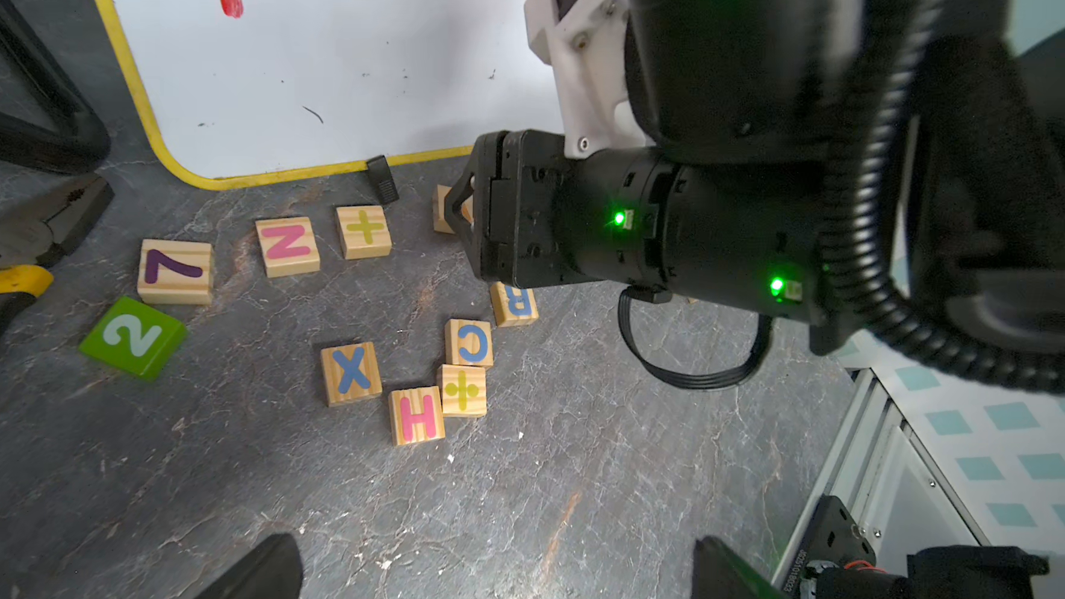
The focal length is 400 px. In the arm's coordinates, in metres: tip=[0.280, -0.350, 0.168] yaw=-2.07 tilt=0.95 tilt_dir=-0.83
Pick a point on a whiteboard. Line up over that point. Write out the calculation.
Whiteboard: pixel (348, 72)
Where the gripper would land: (377, 536)
Gap right in the image ≈ -0.054 m
Gap up in the image ≈ 0.231 m
Image right, in the arm's axes = (cos(yaw), sin(yaw)) = (cos(-2.07), sin(-2.07)) = (-0.479, -0.878)
Image up, in the arm's axes = (-sin(yaw), cos(yaw)) = (0.878, -0.479)
Move = gap right × image right + gap up × image up = -0.054 × (-0.479, -0.878) + 0.231 × (0.878, -0.479) = (0.229, -0.063) m
Target = tip + move = (0.280, -0.350) + (0.229, -0.063) = (0.509, -0.413) m
Length of the move = √(0.229² + (-0.063)²) = 0.238 m
Lined up already (within 0.02 m)? 0.238 ≥ 0.02, so no
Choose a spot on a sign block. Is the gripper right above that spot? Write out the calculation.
Sign block: pixel (348, 363)
Where the gripper would land: (377, 536)
Gap right in the image ≈ -0.029 m
Gap up in the image ≈ 0.086 m
Image right, in the arm's axes = (cos(yaw), sin(yaw)) = (cos(-2.07), sin(-2.07)) = (-0.479, -0.878)
Image up, in the arm's axes = (-sin(yaw), cos(yaw)) = (0.878, -0.479)
Move = gap right × image right + gap up × image up = -0.029 × (-0.479, -0.878) + 0.086 × (0.878, -0.479) = (0.089, -0.016) m
Target = tip + move = (0.280, -0.350) + (0.089, -0.016) = (0.369, -0.366) m
Length of the move = √(0.089² + (-0.016)²) = 0.090 m
Lined up (within 0.02 m)? 0.090 ≥ 0.02, so no
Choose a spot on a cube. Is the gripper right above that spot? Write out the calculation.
Cube: pixel (364, 232)
Where the gripper would land: (377, 536)
Gap right in the image ≈ -0.029 m
Gap up in the image ≈ 0.169 m
Image right, in the arm's axes = (cos(yaw), sin(yaw)) = (cos(-2.07), sin(-2.07)) = (-0.479, -0.878)
Image up, in the arm's axes = (-sin(yaw), cos(yaw)) = (0.878, -0.479)
Move = gap right × image right + gap up × image up = -0.029 × (-0.479, -0.878) + 0.169 × (0.878, -0.479) = (0.162, -0.055) m
Target = tip + move = (0.280, -0.350) + (0.162, -0.055) = (0.442, -0.405) m
Length of the move = √(0.162² + (-0.055)²) = 0.171 m
Lined up (within 0.02 m)? 0.171 ≥ 0.02, so no
